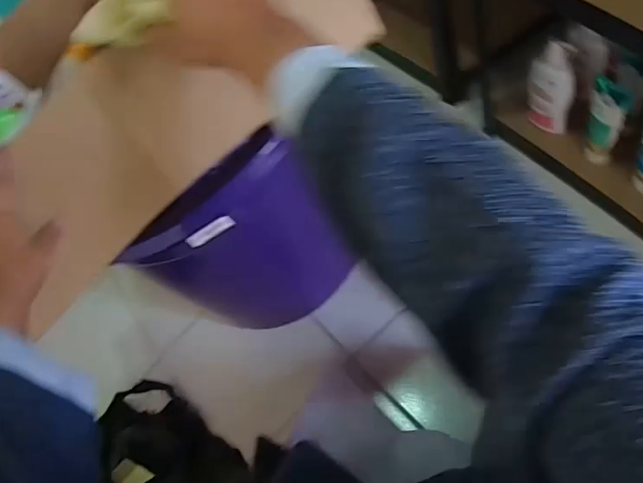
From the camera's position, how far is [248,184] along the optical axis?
583 mm

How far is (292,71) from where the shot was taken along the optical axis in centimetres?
27.9

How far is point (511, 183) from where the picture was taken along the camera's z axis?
0.221m

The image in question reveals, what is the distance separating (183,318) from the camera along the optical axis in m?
1.057

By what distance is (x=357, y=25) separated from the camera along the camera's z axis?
501 mm

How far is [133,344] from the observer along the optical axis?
1.058 meters

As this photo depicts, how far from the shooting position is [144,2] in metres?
0.352

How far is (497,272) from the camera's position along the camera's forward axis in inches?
7.72
